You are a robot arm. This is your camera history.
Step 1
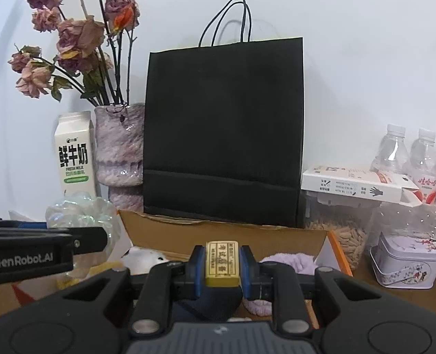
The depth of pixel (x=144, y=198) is 42.7 centimeters.
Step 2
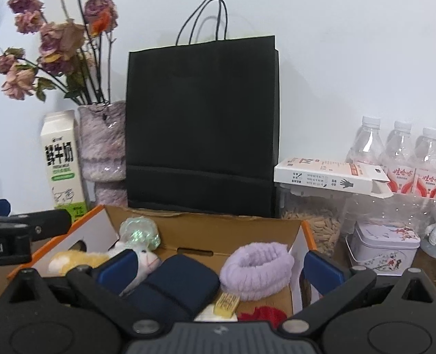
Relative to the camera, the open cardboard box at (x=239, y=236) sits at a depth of 36.9 centimeters.
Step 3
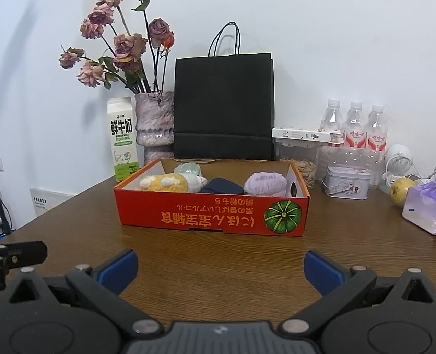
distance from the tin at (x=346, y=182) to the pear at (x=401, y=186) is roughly 13.4 centimeters
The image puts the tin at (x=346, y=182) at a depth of 53.2 centimeters.
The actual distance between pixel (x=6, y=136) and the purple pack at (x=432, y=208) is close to 182.0 centimeters.
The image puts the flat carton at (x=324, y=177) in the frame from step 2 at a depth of 30.2 centimeters.
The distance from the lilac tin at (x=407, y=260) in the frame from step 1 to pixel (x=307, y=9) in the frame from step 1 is 43.5 centimeters.
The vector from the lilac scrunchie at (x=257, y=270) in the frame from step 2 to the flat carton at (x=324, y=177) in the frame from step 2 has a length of 14.1 centimeters.
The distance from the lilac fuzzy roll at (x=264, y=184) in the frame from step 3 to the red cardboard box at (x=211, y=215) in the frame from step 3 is 14.6 centimeters.
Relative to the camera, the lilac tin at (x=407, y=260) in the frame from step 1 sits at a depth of 26.4 centimeters.
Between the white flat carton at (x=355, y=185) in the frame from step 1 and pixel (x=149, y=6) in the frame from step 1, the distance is 54.4 centimeters.
